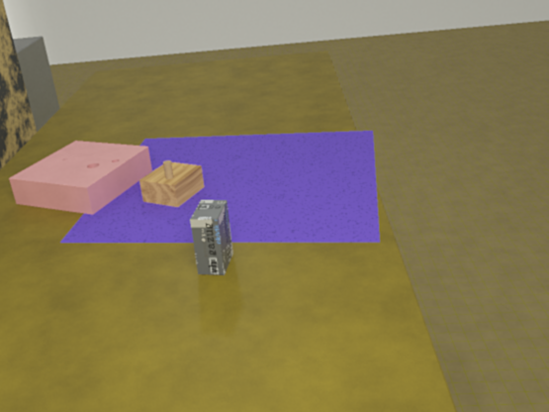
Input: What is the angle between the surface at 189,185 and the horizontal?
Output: 90 deg
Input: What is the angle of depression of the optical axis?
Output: 26 deg
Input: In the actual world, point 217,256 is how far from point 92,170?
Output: 11.8 inches
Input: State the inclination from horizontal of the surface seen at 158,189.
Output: 90 deg
